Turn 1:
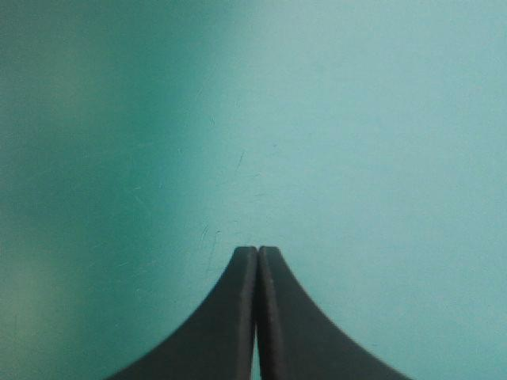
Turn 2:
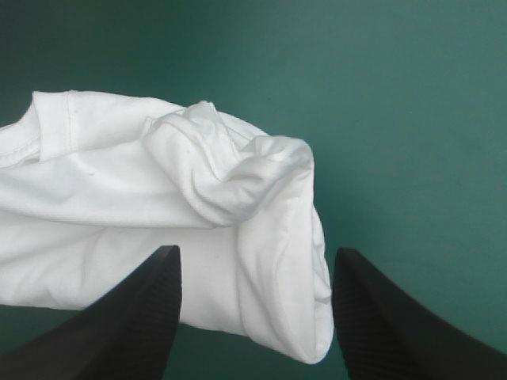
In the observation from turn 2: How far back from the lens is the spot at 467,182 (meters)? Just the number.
0.219
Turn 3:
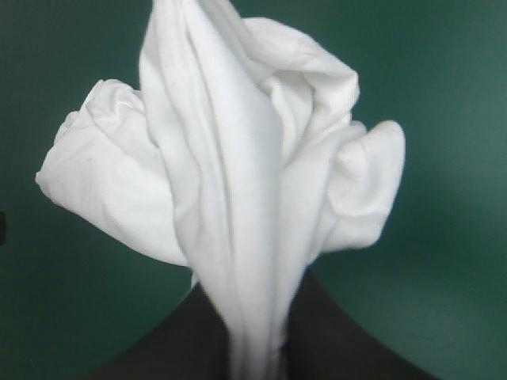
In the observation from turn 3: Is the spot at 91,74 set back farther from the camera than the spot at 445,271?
yes
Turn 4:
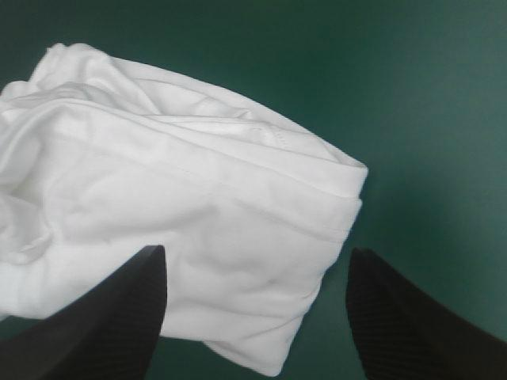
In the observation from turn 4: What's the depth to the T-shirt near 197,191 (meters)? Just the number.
0.206
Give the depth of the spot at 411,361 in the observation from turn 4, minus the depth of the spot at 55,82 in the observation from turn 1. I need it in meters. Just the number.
-0.367
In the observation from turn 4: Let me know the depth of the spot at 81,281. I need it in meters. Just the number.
0.210
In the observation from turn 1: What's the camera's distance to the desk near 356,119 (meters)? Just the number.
0.414
